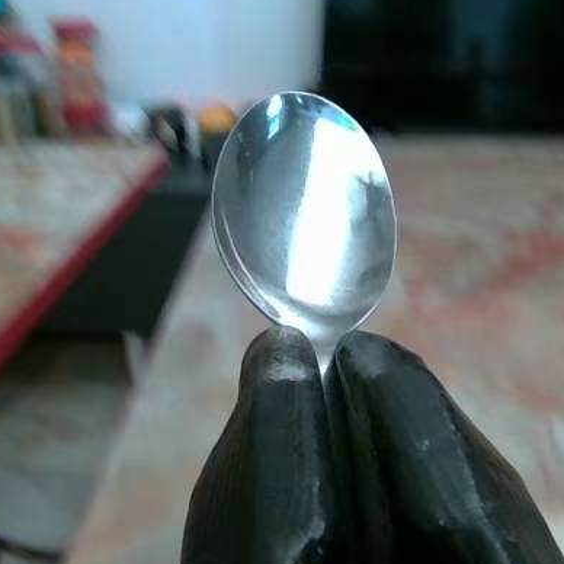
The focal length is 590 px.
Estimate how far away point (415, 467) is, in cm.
6.3
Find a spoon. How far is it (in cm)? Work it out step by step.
Pixel: (304, 207)
Edge pixels: (229, 137), (382, 290)
Span in pixels = sqrt((382 - 229)^2 + (290 - 137)^2) = 216 px
Real span: about 4.6 cm
Distance = focal length * real span / span in pixels = 590 * 4.6 / 216 = 12.6 cm
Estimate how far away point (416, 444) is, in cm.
6.5
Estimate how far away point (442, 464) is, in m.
0.062
